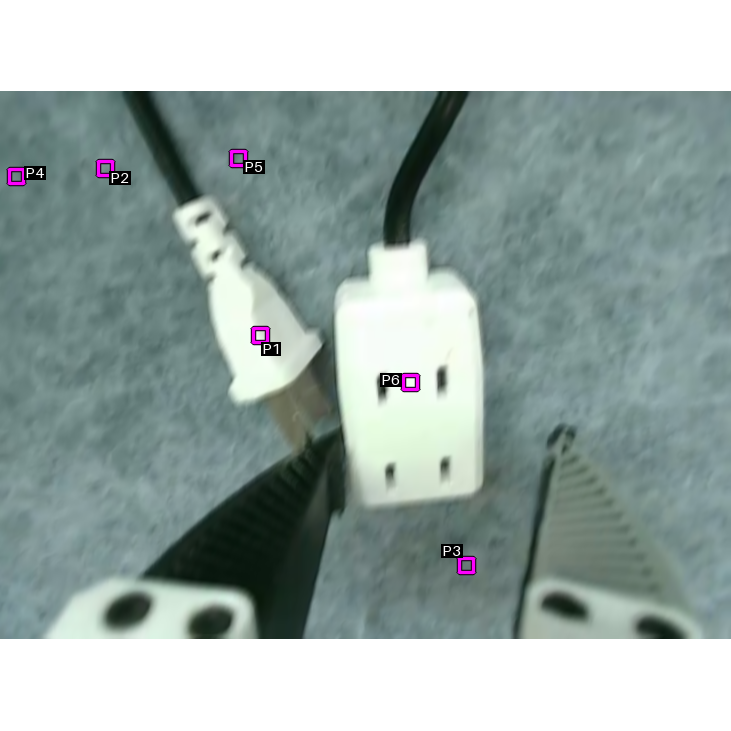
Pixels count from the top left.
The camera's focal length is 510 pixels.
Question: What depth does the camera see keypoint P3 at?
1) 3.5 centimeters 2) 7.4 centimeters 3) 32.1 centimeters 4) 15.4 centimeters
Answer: 4)

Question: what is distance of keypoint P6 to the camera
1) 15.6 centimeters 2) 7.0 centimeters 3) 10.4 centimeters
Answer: 3)

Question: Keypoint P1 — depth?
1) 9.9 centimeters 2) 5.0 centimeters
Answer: 1)

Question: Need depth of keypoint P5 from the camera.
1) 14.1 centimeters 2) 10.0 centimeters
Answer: 2)

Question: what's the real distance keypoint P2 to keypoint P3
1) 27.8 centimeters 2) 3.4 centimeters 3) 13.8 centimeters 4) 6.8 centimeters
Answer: 3)

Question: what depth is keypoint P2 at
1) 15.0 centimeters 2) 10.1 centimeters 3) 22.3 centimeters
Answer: 2)

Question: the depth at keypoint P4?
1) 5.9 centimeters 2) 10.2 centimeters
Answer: 2)

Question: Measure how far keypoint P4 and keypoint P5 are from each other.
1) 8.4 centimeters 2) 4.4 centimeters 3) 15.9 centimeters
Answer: 2)

